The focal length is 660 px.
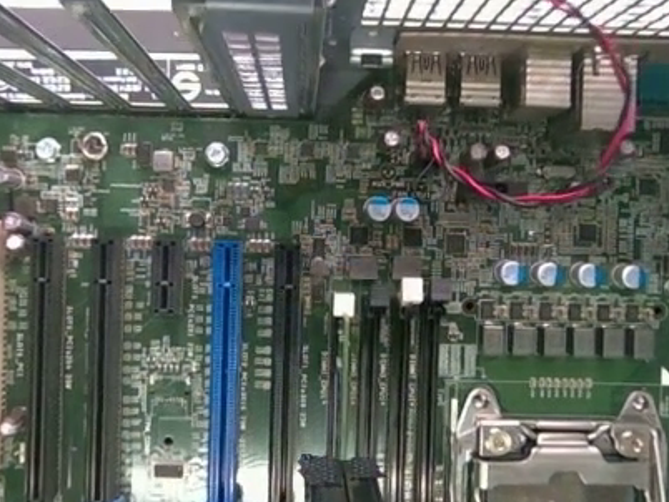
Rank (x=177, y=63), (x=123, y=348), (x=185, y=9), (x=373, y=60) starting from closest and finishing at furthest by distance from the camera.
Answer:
(x=185, y=9) → (x=177, y=63) → (x=373, y=60) → (x=123, y=348)

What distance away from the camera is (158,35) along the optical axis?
14.0 centimetres

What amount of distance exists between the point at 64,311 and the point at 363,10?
142mm

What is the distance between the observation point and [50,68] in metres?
0.169

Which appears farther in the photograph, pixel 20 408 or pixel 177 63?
pixel 20 408

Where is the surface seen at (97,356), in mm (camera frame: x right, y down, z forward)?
(-80, 36, 219)

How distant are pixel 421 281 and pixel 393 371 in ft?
0.120

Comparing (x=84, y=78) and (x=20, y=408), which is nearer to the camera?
(x=84, y=78)

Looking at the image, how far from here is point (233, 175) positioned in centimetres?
22.7

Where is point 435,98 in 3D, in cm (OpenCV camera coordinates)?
(3.3, -5.0, 21.5)

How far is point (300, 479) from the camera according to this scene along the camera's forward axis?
0.228 meters

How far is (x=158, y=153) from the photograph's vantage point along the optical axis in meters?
0.223

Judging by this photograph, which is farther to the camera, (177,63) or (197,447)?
(197,447)

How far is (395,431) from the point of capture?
23.0cm

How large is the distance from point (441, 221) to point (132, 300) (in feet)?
0.365

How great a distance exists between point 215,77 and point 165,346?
101 mm

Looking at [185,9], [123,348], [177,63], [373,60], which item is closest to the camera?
[185,9]

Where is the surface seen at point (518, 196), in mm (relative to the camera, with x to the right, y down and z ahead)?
(64, -19, 230)

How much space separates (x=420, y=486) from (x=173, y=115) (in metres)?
0.155

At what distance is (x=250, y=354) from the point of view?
22.9 centimetres

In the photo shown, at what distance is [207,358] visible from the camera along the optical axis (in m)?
0.228

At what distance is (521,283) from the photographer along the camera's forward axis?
9.14 inches

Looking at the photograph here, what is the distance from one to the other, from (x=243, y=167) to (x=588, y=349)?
134 mm
